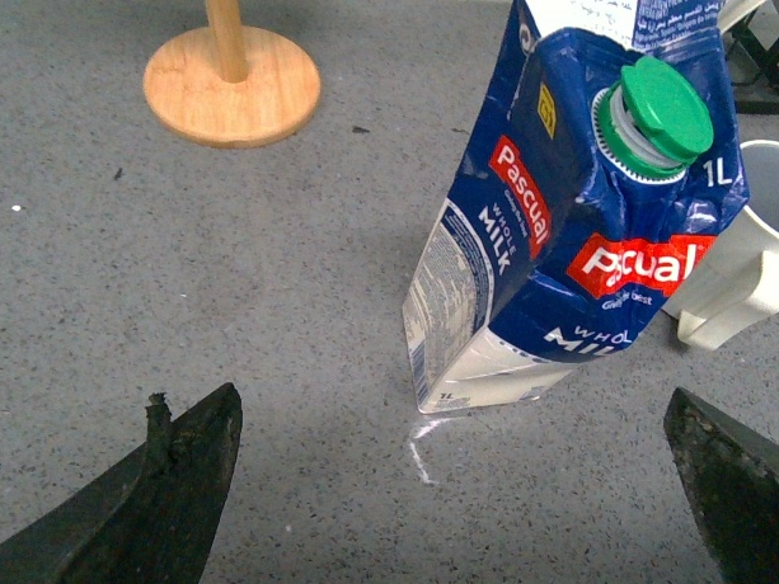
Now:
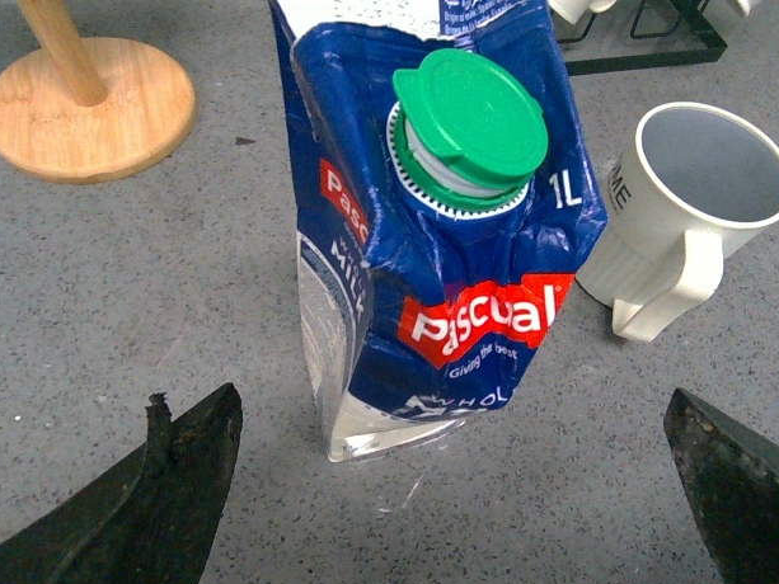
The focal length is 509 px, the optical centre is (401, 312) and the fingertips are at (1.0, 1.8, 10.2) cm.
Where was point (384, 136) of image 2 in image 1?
[590, 115]
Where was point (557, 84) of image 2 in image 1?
[721, 94]
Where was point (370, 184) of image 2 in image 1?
[592, 144]
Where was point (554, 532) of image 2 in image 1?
[611, 504]
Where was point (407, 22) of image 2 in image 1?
[613, 35]
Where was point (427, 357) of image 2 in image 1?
[588, 289]
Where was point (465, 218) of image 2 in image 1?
[642, 182]
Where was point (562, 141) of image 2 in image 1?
[720, 136]
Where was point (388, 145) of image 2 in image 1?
[592, 122]
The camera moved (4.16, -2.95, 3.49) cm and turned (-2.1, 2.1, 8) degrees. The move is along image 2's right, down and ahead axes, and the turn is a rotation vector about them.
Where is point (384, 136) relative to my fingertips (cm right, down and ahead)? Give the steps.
Same point in image 1: (590, 115)
Lens distortion: small
Corrected for the turn = (590, 115) rotated by (2.1, -2.1, -8) degrees = (541, 72)
Shift in x = 541 - 384 = 157 px
Pixels from centre = 541 - 401 = 140 px
Depth = (focal length * move right - pixels from centre * move ahead) / shift = (509 * 4.16 - 140 * 3.49) / 157 = (2117.44 - 488.6) / 157 = 1628.84 / 157 = 10.4 cm
Right of the camera = (x - centre x) * depth / focal length = (384 - 401) * 10.4 / 509 = -0.3 cm
Down from the camera = (y - centre y) * depth / focal length = (136 - 312) * 10.4 / 509 = -3.6 cm
Offset = (right, down, depth) - fingertips = (-0.3, -3.6, 10.4) - (1.0, 1.8, 10.2) = (-1.3, -5.4, 0.2) cm
Between the fingers? no
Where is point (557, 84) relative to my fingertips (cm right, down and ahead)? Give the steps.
Same point in image 1: (721, 94)
Lens distortion: small
Corrected for the turn = (721, 94) rotated by (2.1, -2.1, -8) degrees = (667, 35)
Shift in x = 667 - 557 = 110 px
Pixels from centre = 667 - 401 = 266 px
Depth = (focal length * move right - pixels from centre * move ahead) / shift = (509 * 4.16 - 266 * 3.49) / 110 = (2117.44 - 928.34) / 110 = 1189.1 / 110 = 10.8 cm
Right of the camera = (x - centre x) * depth / focal length = (557 - 401) * 10.8 / 509 = 3.3 cm
Down from the camera = (y - centre y) * depth / focal length = (84 - 312) * 10.8 / 509 = -4.8 cm
Offset = (right, down, depth) - fingertips = (3.3, -4.8, 10.8) - (1.0, 1.8, 10.2) = (2.3, -6.6, 0.6) cm
Between the fingers? no
